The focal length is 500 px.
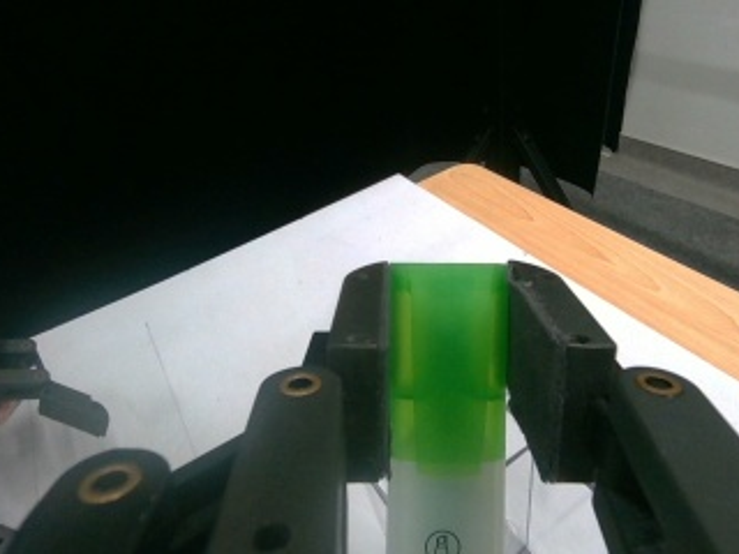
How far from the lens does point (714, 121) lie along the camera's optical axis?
57.18 inches

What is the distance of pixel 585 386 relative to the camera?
7.1 cm

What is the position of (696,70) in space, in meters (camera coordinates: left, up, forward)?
(-0.986, 0.624, 1.439)

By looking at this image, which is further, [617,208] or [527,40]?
[617,208]

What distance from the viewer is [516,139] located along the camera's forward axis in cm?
138.3

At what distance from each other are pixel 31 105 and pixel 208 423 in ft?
2.361

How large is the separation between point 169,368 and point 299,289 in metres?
0.118

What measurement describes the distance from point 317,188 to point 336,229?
704 mm

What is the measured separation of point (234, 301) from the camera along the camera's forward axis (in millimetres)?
440

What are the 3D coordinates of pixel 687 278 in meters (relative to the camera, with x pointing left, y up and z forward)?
(-0.259, -0.001, 0.390)

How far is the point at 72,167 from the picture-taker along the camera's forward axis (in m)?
0.878

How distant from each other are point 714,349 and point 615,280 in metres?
0.093

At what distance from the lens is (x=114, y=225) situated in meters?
0.958

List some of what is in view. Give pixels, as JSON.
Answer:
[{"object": "green-capped tube", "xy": [446, 405]}]

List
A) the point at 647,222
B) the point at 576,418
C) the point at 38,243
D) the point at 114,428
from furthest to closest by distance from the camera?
the point at 647,222 > the point at 38,243 > the point at 114,428 > the point at 576,418

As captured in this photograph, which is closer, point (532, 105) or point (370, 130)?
point (370, 130)

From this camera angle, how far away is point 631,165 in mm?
1713

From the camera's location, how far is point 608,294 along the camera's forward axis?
393mm
